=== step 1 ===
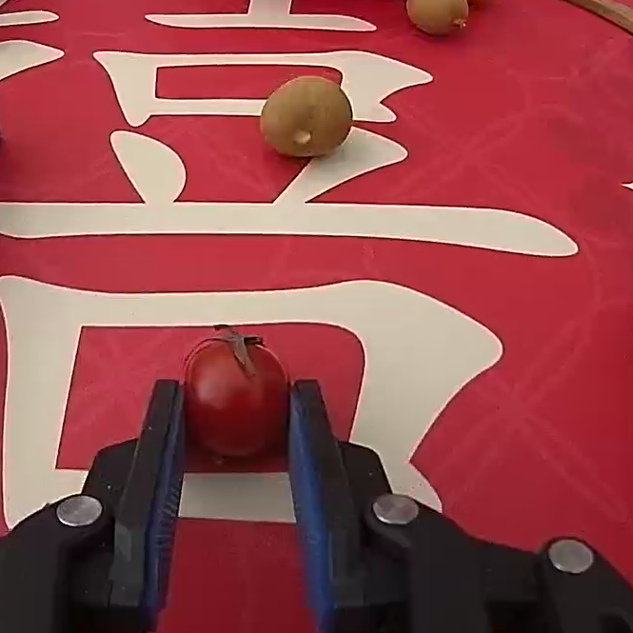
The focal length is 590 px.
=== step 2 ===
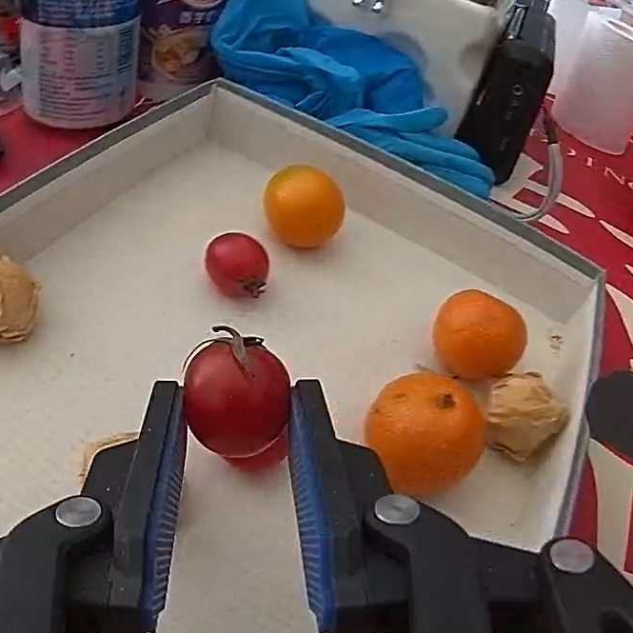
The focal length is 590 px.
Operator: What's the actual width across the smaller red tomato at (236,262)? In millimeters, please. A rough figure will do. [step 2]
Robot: approx. 24 millimeters
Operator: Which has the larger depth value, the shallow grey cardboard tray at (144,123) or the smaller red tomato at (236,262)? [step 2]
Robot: the shallow grey cardboard tray
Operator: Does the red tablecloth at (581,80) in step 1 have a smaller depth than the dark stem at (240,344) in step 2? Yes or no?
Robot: no
